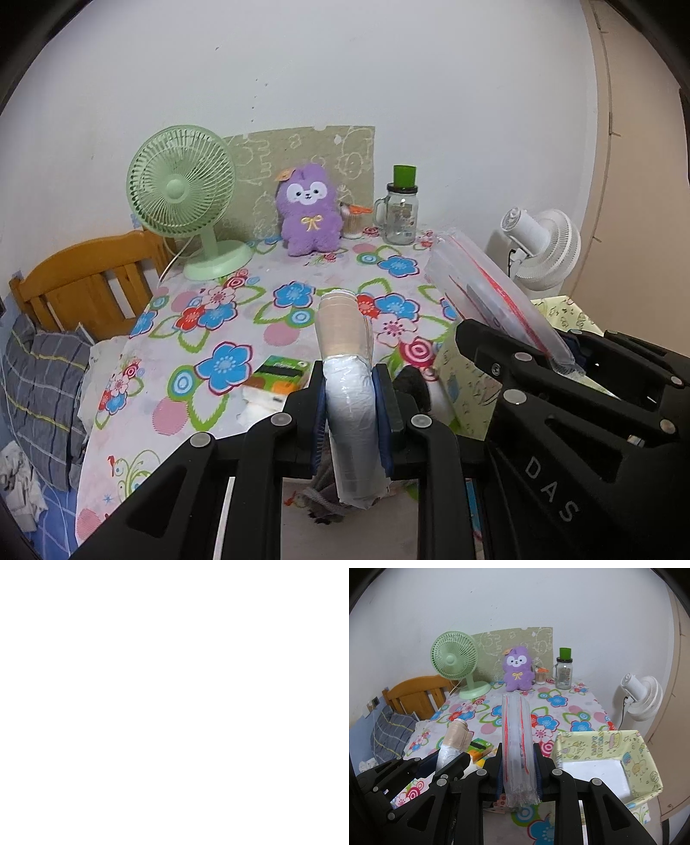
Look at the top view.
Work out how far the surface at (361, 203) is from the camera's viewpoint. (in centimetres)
Its depth is about 68.7 cm.
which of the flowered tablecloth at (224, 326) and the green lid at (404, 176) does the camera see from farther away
The green lid, I'd say.
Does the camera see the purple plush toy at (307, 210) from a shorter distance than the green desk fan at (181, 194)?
No
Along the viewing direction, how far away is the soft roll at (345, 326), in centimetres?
Looks like 11.7 cm.
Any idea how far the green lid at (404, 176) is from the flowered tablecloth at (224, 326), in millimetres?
It comes to 471 mm.
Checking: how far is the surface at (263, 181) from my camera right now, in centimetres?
It's about 59.5 cm away.
